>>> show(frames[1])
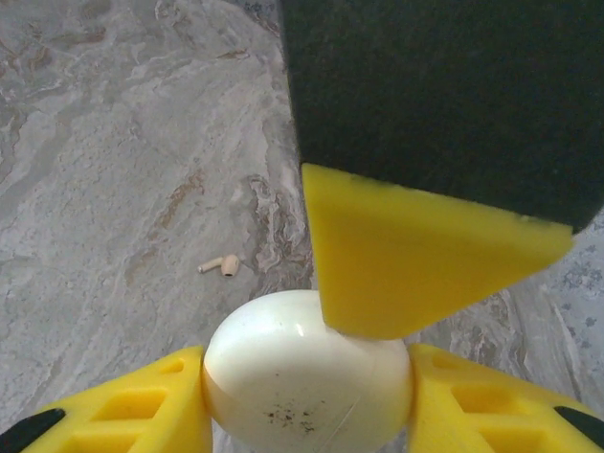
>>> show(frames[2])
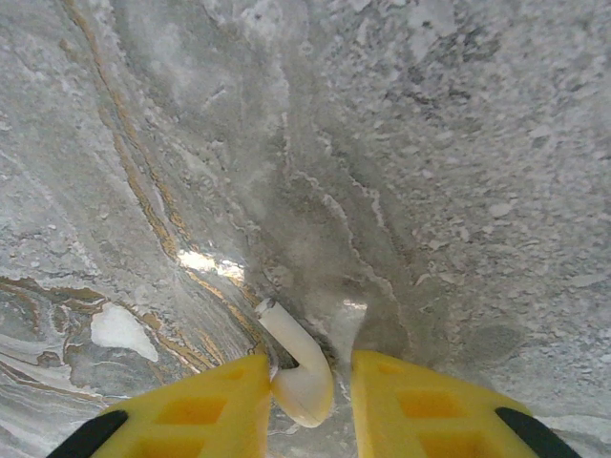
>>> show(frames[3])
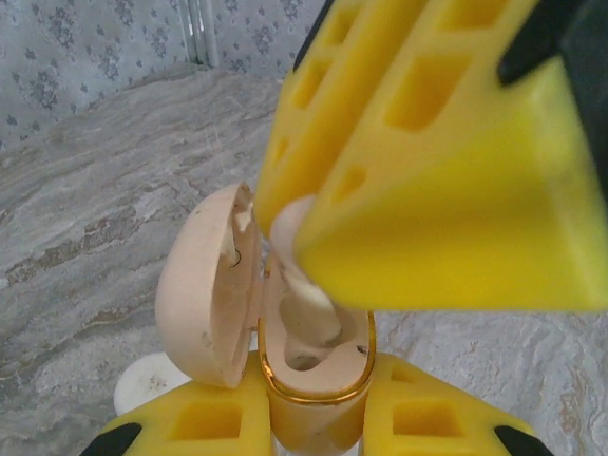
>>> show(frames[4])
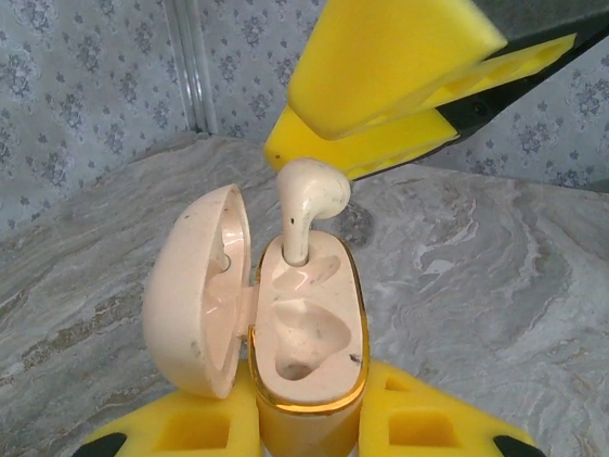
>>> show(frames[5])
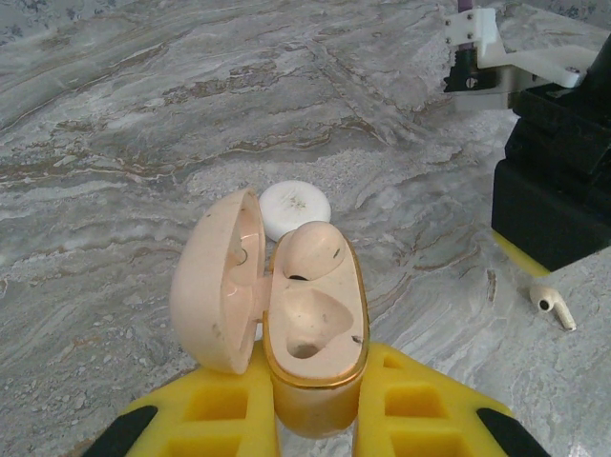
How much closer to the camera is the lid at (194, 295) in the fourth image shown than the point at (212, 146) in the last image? 23.6 cm
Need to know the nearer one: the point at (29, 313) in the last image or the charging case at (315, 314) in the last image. the charging case at (315, 314) in the last image
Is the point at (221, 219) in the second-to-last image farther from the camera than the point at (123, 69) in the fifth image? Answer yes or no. no
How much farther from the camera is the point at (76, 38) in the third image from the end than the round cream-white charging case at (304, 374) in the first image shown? 48.8 cm
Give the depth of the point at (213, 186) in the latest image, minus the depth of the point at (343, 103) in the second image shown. 21.0 cm
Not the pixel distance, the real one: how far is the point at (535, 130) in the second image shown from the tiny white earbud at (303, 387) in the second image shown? approx. 7.4 cm
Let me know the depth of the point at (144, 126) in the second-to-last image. approx. 72.5 cm
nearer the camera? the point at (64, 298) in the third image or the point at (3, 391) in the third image the point at (3, 391) in the third image
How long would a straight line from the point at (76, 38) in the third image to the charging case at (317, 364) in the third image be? approx. 64.6 cm
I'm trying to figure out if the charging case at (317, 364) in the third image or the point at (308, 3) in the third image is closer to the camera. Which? the charging case at (317, 364) in the third image
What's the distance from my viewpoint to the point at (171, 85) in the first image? approx. 38.0 cm
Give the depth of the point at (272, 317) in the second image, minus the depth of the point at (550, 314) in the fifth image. -14.2 cm
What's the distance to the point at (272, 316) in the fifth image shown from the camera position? approx. 7.8 cm
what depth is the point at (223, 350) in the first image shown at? approx. 7.8 cm
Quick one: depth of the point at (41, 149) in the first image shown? approx. 28.2 cm
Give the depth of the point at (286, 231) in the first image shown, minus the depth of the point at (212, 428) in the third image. 28.0 cm
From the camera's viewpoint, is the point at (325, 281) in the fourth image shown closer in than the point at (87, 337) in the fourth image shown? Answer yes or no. yes
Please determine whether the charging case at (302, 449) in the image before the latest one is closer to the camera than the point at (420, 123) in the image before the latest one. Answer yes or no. yes
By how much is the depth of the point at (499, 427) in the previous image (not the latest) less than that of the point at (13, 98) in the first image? 22.6 cm
